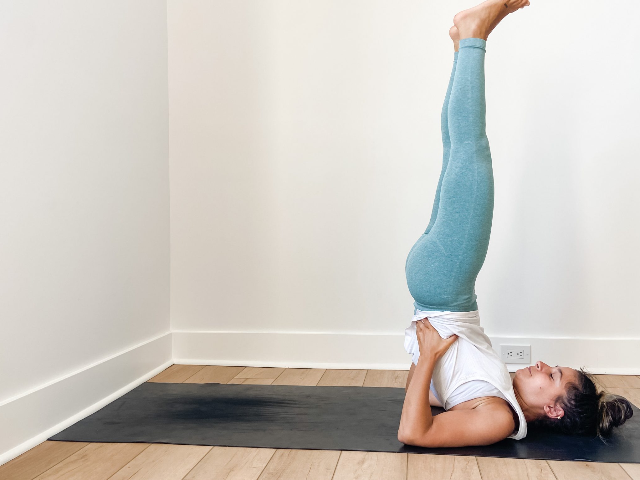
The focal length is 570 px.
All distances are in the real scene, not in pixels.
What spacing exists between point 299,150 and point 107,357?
4.16 ft

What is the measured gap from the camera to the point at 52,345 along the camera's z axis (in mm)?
1931

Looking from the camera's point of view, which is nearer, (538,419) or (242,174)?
(538,419)

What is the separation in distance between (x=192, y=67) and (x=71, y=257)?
126 centimetres

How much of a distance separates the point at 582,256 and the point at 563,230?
0.15 m

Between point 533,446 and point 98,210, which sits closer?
point 533,446

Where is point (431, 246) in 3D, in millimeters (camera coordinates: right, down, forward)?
(362, 21, 1844)

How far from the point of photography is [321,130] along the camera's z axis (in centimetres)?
274

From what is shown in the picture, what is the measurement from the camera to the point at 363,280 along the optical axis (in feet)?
8.89

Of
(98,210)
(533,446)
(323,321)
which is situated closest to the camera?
(533,446)

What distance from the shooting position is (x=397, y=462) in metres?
1.62

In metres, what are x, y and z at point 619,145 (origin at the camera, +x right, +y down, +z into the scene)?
(1.35, -0.43, 2.53)

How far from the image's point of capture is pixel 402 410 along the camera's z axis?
73.5 inches

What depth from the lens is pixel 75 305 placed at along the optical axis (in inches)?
81.1

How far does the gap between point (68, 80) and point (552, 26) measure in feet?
6.75

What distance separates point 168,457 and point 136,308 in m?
0.98

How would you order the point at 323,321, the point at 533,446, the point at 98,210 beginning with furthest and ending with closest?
1. the point at 323,321
2. the point at 98,210
3. the point at 533,446

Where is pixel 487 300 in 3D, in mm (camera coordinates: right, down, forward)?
(772, 280, 2611)

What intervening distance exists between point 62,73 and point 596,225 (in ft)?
7.47

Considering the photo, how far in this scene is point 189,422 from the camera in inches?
77.7

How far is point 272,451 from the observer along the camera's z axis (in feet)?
5.62

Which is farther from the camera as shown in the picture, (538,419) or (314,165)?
(314,165)

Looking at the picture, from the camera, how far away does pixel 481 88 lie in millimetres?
1818
